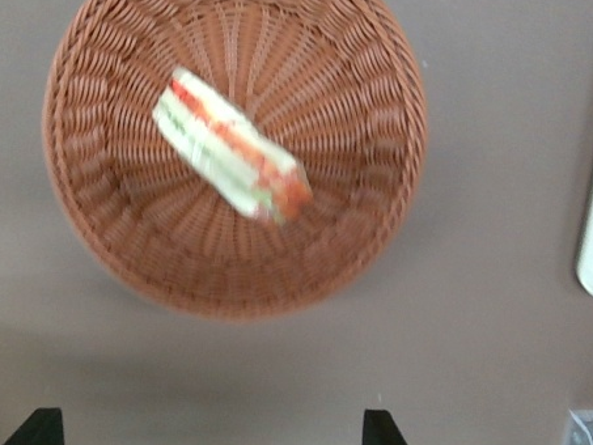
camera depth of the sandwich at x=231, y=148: 13.5 inches
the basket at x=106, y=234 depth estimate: 16.3 inches
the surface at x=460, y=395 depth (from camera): 21.0 inches
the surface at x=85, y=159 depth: 16.0 inches
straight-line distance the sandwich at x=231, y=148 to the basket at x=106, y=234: 5.8 inches
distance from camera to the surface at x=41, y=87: 16.4 inches
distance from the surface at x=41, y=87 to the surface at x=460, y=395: 19.6 inches
